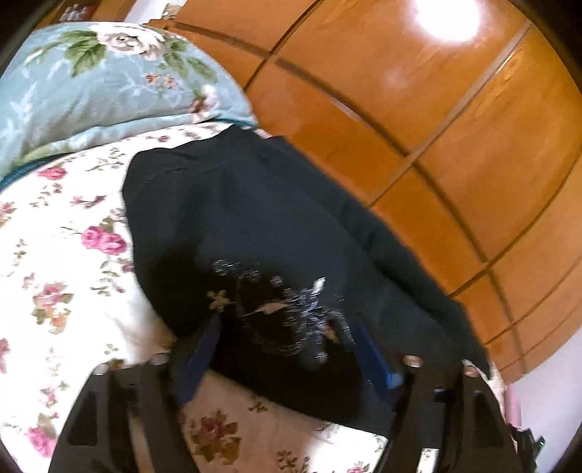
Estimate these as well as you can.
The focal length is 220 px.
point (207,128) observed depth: 0.251 m
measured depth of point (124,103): 0.148 m
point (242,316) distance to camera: 0.123 m
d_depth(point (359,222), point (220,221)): 0.117 m
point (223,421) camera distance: 0.084 m
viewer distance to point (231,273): 0.136 m
